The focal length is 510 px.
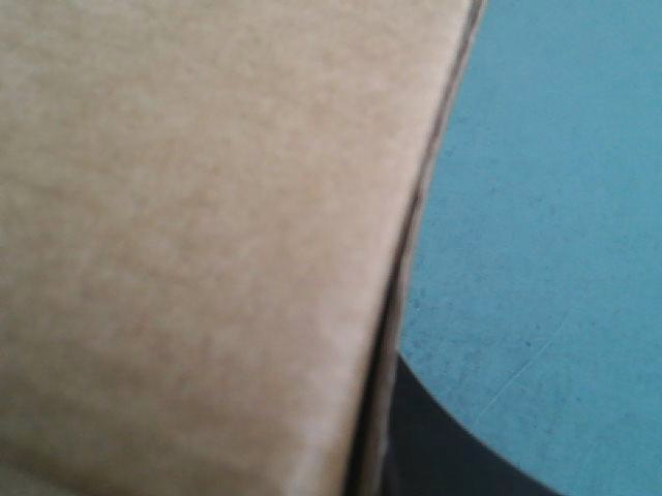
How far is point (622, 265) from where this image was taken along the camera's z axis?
24.5 centimetres

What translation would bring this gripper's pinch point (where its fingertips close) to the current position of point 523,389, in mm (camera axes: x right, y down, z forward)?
(84, 40, 103)

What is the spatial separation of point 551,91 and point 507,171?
5.5 centimetres

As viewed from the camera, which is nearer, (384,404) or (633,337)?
(384,404)

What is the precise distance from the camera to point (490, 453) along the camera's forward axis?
0.227ft

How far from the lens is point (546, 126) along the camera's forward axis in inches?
10.56

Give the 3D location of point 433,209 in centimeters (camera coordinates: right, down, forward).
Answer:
(5.1, -0.7, 25.1)

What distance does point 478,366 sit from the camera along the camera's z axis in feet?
0.748

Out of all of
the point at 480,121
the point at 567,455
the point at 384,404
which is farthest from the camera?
the point at 480,121

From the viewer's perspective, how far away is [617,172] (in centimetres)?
26.1

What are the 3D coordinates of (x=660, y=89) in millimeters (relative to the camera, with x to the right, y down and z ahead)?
(178, -73, 278)

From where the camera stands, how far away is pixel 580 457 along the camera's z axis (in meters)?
0.217

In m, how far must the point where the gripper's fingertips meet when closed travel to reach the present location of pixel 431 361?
0.118

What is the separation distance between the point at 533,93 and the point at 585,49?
0.044 meters

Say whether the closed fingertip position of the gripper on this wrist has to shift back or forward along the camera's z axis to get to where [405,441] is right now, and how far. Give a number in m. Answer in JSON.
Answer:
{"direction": "back", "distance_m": 0.050}

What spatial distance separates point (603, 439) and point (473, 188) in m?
0.124

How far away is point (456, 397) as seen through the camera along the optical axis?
0.223 m

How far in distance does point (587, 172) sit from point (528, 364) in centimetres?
10.3

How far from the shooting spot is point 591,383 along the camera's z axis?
22.7cm

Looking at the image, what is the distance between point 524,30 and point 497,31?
0.016 m

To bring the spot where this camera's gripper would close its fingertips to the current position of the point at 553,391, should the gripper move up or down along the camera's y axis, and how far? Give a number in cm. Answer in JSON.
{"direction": "down", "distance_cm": 4.1}

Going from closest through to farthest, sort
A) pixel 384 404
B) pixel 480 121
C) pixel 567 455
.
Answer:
pixel 384 404
pixel 567 455
pixel 480 121

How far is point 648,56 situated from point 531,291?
156mm

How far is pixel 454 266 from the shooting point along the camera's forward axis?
242mm

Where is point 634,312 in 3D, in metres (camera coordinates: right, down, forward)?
(0.141, 0.041, 0.238)

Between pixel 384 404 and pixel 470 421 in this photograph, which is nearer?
pixel 384 404
